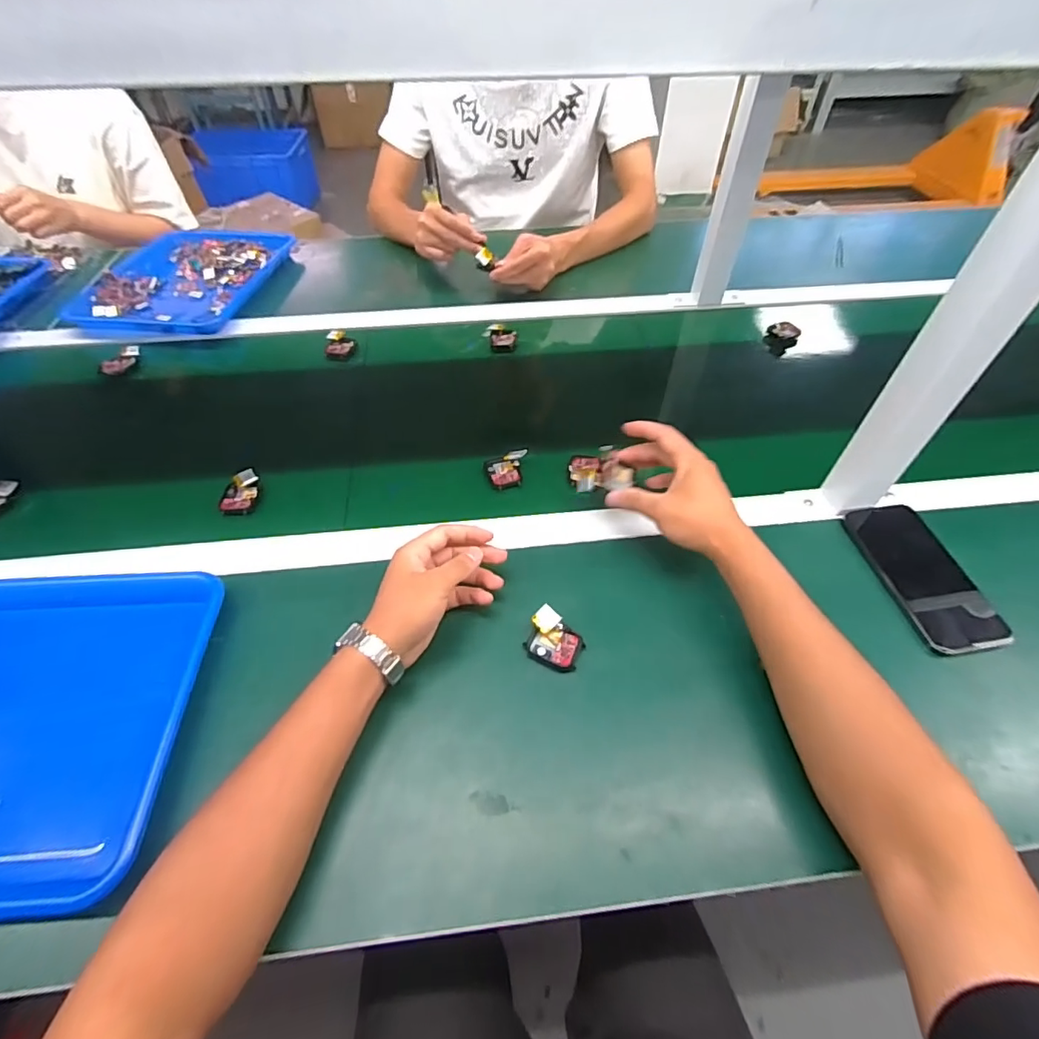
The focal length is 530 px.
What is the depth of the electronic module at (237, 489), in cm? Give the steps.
Edge pixels: (245, 469), (245, 514)
Physical size ≈ 4.9 cm
Size in pixels = 514 − 469 = 45 px
Distance = focal length × physical size / size in pixels = 530 × 4.9 / 45 = 57.7 cm
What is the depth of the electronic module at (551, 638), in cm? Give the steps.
Edge pixels: (530, 619), (576, 665)
Physical size ≈ 5.6 cm
Size in pixels = √((576 − 530)² + (665 − 619)²) = 65 px
Distance = focal length × physical size / size in pixels = 530 × 5.6 / 65 = 45.7 cm
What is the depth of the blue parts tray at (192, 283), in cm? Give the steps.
Edge pixels: (60, 320), (295, 241)
Physical size ≈ 41.1 cm
Size in pixels = √((295 − 60)² + (320 − 241)²) = 248 px
Distance = focal length × physical size / size in pixels = 530 × 41.1 / 248 = 87.8 cm
